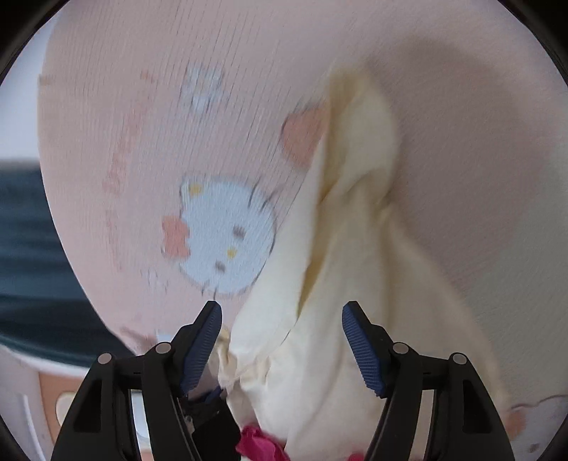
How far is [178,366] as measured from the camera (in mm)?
62

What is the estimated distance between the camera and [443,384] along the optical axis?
52 mm

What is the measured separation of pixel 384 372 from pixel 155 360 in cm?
8.2

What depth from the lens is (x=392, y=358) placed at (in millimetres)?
66

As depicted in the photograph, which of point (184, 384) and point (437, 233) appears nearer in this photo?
point (184, 384)

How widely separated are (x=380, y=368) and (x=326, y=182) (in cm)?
14.6

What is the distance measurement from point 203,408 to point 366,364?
0.771ft

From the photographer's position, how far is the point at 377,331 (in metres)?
0.08

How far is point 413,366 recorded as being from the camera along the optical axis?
57 millimetres

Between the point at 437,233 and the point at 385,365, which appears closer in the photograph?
the point at 385,365

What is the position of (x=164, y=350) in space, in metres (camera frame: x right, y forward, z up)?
(-0.045, 0.066, -0.043)

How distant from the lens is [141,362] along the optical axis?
0.206 feet

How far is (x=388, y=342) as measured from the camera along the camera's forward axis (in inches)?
2.96

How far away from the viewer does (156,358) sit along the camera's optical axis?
0.198 feet

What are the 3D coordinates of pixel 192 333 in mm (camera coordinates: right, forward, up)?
(-39, 81, -40)

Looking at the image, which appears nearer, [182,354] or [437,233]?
[182,354]
